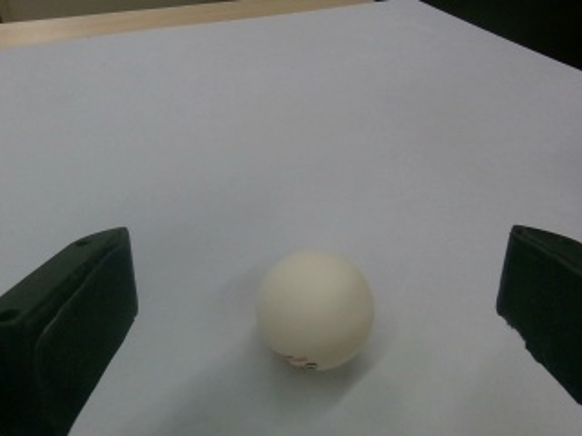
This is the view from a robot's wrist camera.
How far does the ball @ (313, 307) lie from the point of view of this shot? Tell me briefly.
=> The camera is separated from the ball @ (313, 307) by 11.9 centimetres.
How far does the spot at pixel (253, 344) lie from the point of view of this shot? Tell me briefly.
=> The camera is separated from the spot at pixel (253, 344) by 14.4 centimetres.
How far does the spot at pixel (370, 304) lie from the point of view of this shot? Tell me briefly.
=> The camera is separated from the spot at pixel (370, 304) by 12.9 centimetres.
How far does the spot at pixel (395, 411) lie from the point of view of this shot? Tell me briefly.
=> The camera is separated from the spot at pixel (395, 411) by 13.5 centimetres.
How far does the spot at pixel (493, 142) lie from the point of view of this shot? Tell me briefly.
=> The camera is separated from the spot at pixel (493, 142) by 27.6 centimetres.
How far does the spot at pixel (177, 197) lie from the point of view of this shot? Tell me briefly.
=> The camera is separated from the spot at pixel (177, 197) by 19.0 centimetres.
